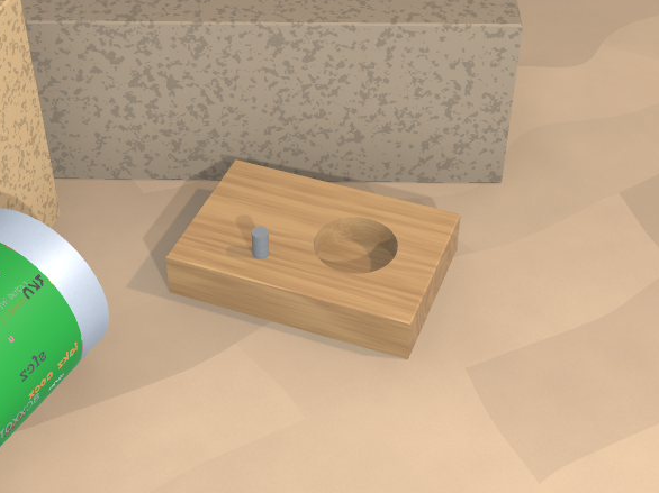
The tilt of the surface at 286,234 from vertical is 90°.
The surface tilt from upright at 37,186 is 0°.
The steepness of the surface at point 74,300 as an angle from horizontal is 65°.
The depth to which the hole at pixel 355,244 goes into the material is 0.4 inches.
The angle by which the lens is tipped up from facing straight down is 48°.
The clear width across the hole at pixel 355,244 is 1.2 inches.
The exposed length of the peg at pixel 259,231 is 0.4 inches.
